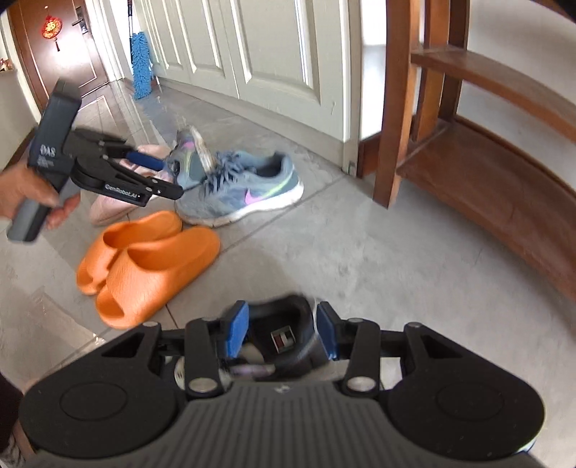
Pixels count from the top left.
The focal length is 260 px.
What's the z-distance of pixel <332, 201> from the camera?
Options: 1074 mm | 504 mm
504 mm
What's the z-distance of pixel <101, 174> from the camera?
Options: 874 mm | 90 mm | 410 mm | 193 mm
193 mm
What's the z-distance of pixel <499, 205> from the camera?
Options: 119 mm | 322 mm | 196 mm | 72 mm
322 mm
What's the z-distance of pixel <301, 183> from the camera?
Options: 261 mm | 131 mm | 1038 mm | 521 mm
521 mm
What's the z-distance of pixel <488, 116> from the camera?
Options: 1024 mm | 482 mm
482 mm
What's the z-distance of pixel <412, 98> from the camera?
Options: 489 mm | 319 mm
319 mm
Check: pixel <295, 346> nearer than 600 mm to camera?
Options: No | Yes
Yes
